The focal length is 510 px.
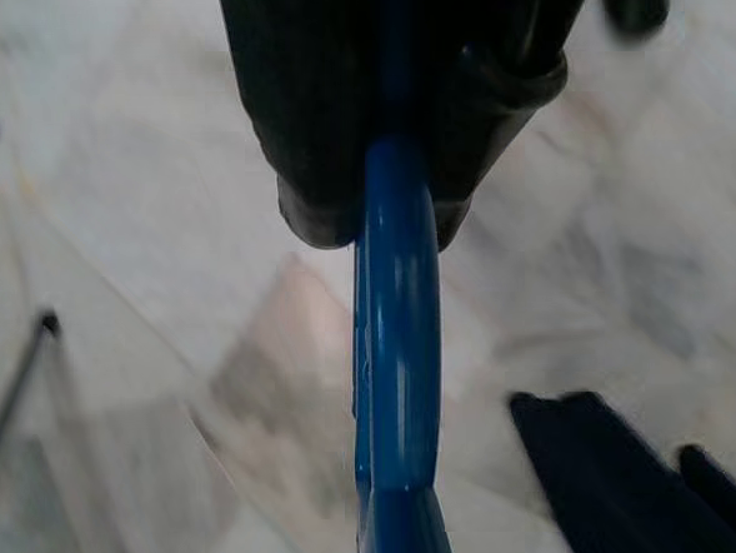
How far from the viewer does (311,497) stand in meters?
0.64

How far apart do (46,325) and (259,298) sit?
0.863 ft

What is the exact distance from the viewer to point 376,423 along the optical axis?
64 mm

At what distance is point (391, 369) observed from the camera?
62 millimetres

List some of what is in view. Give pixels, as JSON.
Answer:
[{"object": "blue hanger", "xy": [396, 347]}]

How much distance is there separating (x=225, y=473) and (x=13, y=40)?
23.95 inches

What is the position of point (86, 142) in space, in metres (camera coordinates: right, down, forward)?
(-0.349, -0.167, 0.621)

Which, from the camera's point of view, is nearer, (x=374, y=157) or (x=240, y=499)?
(x=374, y=157)

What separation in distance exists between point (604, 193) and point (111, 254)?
2.012 feet

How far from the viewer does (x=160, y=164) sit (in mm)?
622

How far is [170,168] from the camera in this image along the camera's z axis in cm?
62.3

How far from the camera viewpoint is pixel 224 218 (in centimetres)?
62.4

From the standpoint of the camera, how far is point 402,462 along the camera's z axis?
63 mm

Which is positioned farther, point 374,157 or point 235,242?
point 235,242

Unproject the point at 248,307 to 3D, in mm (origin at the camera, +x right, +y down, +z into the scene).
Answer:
(-148, 37, 625)

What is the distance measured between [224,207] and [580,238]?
17.54 inches

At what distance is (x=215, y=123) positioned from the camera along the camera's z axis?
630 millimetres
